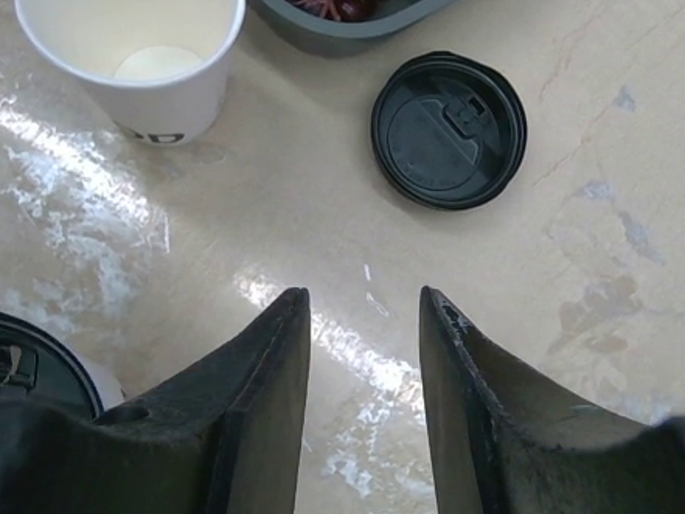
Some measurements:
> Does the loose black lid fit in 2 inches of space side to side? Return JSON.
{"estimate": false}
> Which is farther out, the loose black lid or the lidless white cup? Return JSON.
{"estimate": "loose black lid"}
